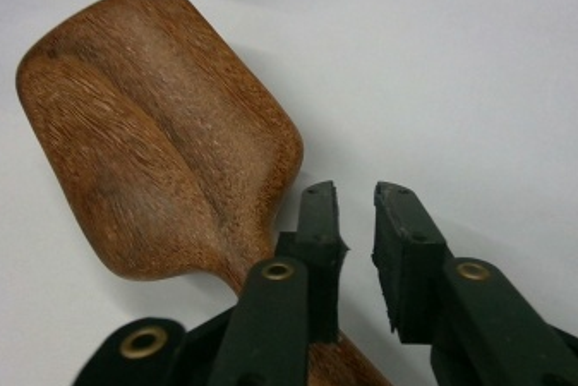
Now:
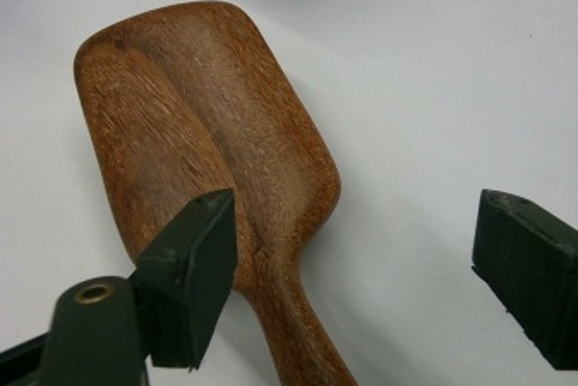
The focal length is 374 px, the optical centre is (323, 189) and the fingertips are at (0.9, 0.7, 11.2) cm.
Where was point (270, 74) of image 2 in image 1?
[208, 46]
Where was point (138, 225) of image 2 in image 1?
[101, 229]
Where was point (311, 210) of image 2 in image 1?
[271, 174]
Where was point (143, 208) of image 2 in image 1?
[102, 211]
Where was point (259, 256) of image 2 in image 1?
[224, 232]
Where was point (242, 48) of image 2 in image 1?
[175, 26]
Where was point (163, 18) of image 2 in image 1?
[89, 15]
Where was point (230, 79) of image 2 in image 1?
[166, 60]
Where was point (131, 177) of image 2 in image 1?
[86, 183]
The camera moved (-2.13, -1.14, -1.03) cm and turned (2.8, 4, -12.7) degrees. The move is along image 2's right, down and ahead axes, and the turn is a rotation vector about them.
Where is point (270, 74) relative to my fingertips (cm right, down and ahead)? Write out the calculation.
In image 1: (208, 46)
Lens distortion: small
Without the rotation = (208, 46) rotated by (-2.8, -4, 12.7) degrees = (214, 39)
Disparity in x = 214 - 270 = -56 px
Pixels from centre = 214 - 323 = -109 px
Depth = (focal length * move right - pixels from centre * move ahead) / disparity = (374 * (-2.13) - (-109) * (-1.03)) / (-56) = (-796.62 - 112.27) / (-56) = -908.89 / (-56) = 16.2 cm
Right of the camera = (x - centre x) * depth / focal length = (270 - 323) * 16.2 / 374 = -2.3 cm
Down from the camera = (y - centre y) * depth / focal length = (74 - 189) * 16.2 / 374 = -5.0 cm
Offset = (right, down, depth) - fingertips = (-2.3, -5.0, 16.2) - (0.9, 0.7, 11.2) = (-3.2, -5.7, 5.0) cm
Is that point where the fingertips would close? no
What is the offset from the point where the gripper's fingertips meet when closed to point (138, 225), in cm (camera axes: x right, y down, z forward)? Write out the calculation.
In image 1: (101, 229)
Lens distortion: small
Without the rotation = (101, 229) rotated by (-2.8, -4, 12.7) degrees = (58, 194)
Disparity in x = 58 - 138 = -80 px
Pixels from centre = 58 - 323 = -265 px
Depth = (focal length * move right - pixels from centre * move ahead) / disparity = (374 * (-2.13) - (-265) * (-1.03)) / (-80) = (-796.62 - 272.95) / (-80) = -1069.57 / (-80) = 13.4 cm
Right of the camera = (x - centre x) * depth / focal length = (138 - 323) * 13.4 / 374 = -6.6 cm
Down from the camera = (y - centre y) * depth / focal length = (225 - 189) * 13.4 / 374 = 1.3 cm
Offset = (right, down, depth) - fingertips = (-6.6, 1.3, 13.4) - (0.9, 0.7, 11.2) = (-7.5, 0.6, 2.2) cm
Is that point where the fingertips would close? no
